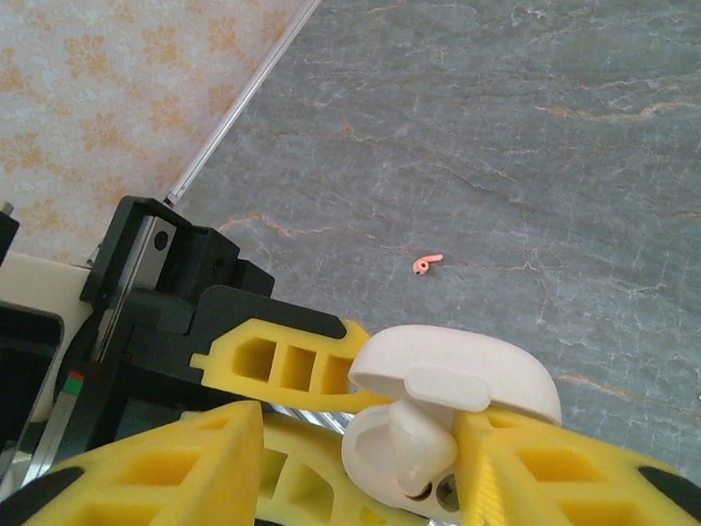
Reading the photo as a north-up map, which of the salmon-pink earbud at (x=426, y=263) or the white earbud at (x=401, y=444) would you reach first when walking in from its northern edge? The salmon-pink earbud.
If the gripper always grabs whichever remaining object is closest to the camera, would it grab the white earbud at (x=401, y=444) earlier than the salmon-pink earbud at (x=426, y=263)? Yes.
If y counts upward from the bottom of the image, does max(y of the white earbud at (x=401, y=444), y of the salmon-pink earbud at (x=426, y=263)) equal the y of the white earbud at (x=401, y=444)? No.
If the rule is 'grab the white earbud at (x=401, y=444) unless it is farther from the camera than the salmon-pink earbud at (x=426, y=263)', should the white earbud at (x=401, y=444) be grabbed? Yes.
